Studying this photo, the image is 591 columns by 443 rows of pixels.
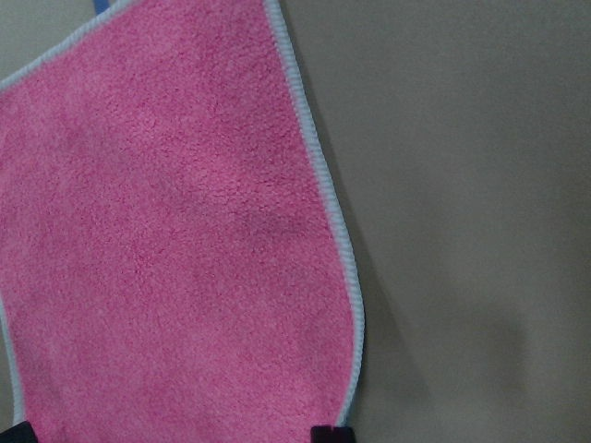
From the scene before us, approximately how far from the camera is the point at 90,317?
242 millimetres

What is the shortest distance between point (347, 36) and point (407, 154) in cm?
5.2

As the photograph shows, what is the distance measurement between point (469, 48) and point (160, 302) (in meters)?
0.180

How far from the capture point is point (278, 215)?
0.186 m

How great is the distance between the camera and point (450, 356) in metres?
0.164

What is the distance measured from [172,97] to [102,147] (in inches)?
2.04

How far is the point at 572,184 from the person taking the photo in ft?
0.463

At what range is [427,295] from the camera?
165 mm

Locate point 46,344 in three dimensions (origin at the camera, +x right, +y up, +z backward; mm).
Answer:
(-153, -77, -262)

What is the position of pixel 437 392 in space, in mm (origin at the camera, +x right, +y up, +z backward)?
(56, -68, -167)

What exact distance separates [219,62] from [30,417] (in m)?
0.256

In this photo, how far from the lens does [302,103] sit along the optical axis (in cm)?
17.6

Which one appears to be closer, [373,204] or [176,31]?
[373,204]

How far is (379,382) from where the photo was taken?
177 mm

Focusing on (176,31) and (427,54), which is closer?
(427,54)

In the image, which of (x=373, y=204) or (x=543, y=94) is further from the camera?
(x=373, y=204)

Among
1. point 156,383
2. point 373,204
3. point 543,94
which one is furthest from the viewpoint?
point 156,383

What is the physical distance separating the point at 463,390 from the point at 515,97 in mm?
110

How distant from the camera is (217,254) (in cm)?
20.2

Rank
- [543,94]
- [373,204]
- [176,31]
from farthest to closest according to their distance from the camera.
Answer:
[176,31] > [373,204] > [543,94]

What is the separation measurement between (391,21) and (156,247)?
0.490ft

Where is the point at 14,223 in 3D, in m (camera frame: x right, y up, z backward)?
(-0.174, -0.002, -0.262)

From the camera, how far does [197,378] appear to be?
212mm
